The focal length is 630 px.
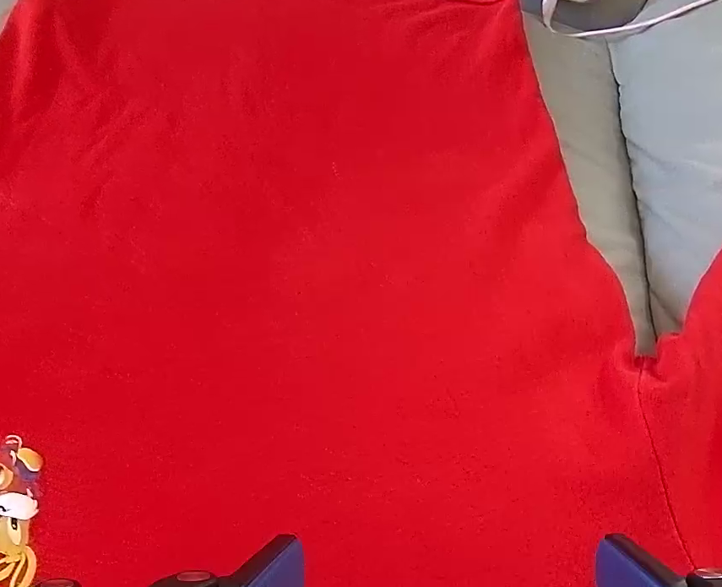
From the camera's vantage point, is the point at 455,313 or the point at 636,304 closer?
the point at 455,313

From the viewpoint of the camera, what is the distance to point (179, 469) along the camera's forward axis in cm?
20.0

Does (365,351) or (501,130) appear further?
(501,130)

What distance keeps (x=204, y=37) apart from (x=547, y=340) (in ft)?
0.96

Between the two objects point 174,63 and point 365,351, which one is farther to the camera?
point 174,63

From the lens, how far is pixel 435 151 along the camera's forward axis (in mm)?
337

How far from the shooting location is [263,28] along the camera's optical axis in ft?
1.29

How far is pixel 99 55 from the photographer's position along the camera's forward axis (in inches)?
14.32

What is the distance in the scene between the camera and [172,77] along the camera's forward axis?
0.35 metres

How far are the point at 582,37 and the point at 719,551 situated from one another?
1.388ft

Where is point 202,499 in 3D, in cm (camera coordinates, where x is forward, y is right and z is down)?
(19.4, -5.4, 6.5)

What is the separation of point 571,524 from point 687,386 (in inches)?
3.20

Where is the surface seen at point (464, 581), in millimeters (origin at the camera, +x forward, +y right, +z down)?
(183, 32, 92)

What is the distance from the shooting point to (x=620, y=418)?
0.759 ft

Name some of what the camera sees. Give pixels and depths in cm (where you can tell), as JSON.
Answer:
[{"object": "white cable", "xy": [686, 9]}, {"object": "red long-sleeved shirt", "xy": [248, 241], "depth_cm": 27.9}]

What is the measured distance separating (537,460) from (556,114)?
0.860ft

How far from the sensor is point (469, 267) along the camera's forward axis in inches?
11.24

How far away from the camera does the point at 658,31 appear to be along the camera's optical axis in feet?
1.47
